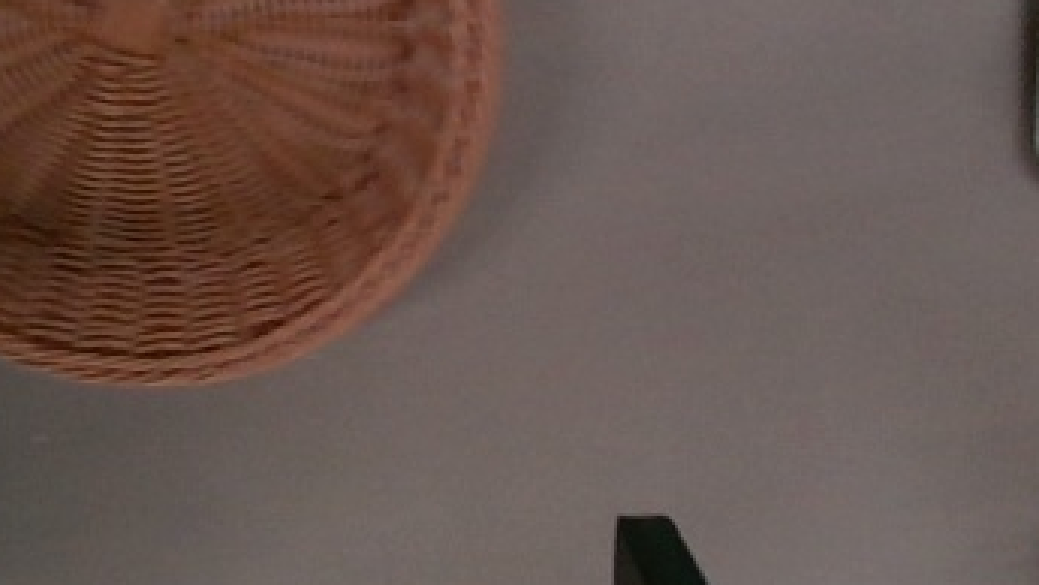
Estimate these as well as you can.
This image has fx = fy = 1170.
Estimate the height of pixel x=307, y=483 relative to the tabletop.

0.0 centimetres.

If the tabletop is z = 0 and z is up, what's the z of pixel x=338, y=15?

1.5 centimetres.

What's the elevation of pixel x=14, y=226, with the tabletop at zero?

1.9 centimetres.

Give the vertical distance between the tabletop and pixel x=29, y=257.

2.5 centimetres.

